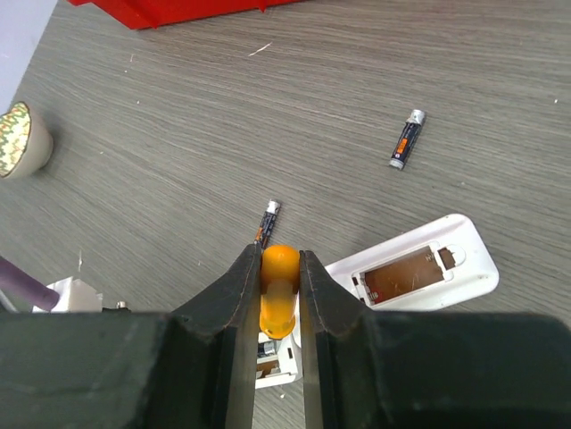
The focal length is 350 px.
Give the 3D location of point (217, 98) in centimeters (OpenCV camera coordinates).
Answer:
(-6.7, -11.0, 33.4)

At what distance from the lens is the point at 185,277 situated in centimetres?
30.7

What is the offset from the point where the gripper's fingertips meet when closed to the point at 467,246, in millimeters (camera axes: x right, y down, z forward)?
(105, 0, 46)

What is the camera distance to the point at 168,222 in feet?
1.08

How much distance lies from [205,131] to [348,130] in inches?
5.57

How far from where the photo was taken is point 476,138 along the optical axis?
8.80 inches

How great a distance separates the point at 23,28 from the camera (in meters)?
0.55

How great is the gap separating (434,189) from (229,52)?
0.24 meters

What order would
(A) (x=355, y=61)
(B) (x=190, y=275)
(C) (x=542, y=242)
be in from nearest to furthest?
(C) (x=542, y=242) → (A) (x=355, y=61) → (B) (x=190, y=275)

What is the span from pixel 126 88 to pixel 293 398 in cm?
37.2

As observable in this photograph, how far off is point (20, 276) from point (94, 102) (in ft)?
1.26

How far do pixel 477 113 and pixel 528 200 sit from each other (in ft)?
0.21

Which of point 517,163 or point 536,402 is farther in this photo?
point 517,163

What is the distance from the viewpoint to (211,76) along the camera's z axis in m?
0.34

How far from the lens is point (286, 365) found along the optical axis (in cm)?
22.9

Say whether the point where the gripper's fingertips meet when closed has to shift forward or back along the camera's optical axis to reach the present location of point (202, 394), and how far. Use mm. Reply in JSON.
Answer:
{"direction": "back", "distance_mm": 99}

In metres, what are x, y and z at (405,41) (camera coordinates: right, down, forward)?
(0.089, -0.129, 0.259)

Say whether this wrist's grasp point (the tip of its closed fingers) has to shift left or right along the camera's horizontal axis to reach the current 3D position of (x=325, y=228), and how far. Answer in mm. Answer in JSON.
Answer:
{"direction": "right", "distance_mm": 31}

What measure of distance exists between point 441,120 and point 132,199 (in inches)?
11.63

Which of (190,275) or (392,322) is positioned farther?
(190,275)

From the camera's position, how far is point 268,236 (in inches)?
10.77

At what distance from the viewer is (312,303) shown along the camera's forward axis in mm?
88

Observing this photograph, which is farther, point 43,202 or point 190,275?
point 43,202

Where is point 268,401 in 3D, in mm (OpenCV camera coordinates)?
(-13, 135, 250)

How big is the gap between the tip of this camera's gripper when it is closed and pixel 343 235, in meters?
0.11

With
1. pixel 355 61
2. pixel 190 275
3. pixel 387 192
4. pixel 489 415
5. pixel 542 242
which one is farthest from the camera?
pixel 190 275

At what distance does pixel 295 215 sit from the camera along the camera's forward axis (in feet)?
0.89
